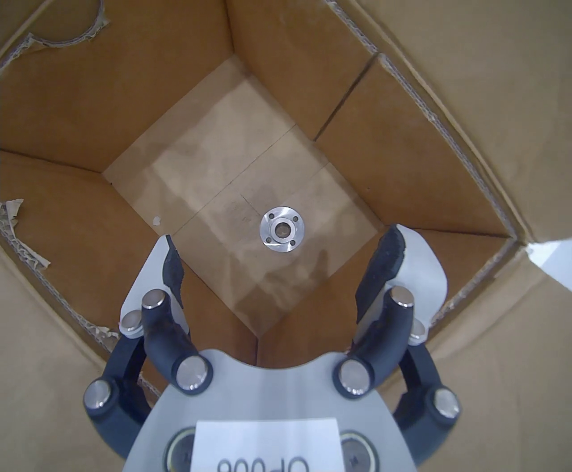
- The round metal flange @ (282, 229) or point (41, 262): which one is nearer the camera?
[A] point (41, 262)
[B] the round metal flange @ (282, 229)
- [A] point (41, 262)
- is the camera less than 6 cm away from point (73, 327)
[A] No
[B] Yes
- [A] No
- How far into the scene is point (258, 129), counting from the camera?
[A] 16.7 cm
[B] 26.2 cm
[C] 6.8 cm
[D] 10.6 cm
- [B] 26.2 cm
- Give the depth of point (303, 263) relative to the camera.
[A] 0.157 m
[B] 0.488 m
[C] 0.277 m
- [C] 0.277 m
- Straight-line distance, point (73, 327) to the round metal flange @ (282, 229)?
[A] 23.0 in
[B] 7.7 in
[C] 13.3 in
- [B] 7.7 in
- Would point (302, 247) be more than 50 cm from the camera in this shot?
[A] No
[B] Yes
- [A] No
